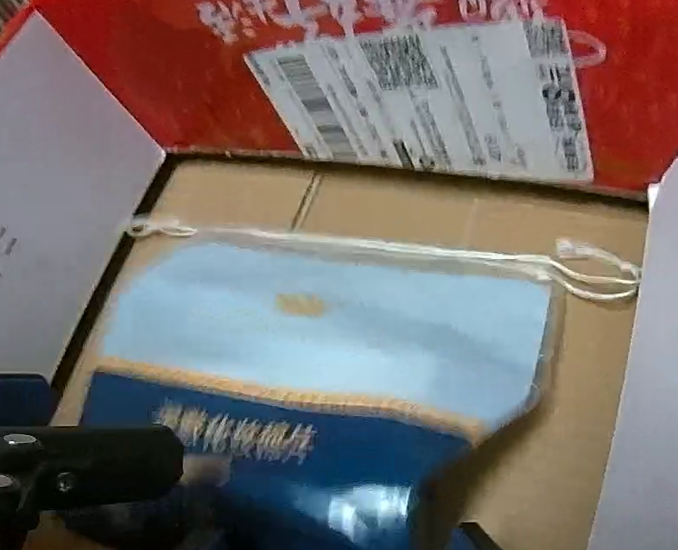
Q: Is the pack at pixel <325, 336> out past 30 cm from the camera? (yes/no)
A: No
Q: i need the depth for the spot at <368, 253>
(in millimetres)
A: 259 mm
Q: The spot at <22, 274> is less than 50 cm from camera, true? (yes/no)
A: Yes
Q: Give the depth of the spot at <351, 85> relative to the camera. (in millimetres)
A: 247 mm
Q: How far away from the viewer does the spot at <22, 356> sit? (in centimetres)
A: 26 cm
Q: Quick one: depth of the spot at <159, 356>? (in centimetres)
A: 22 cm
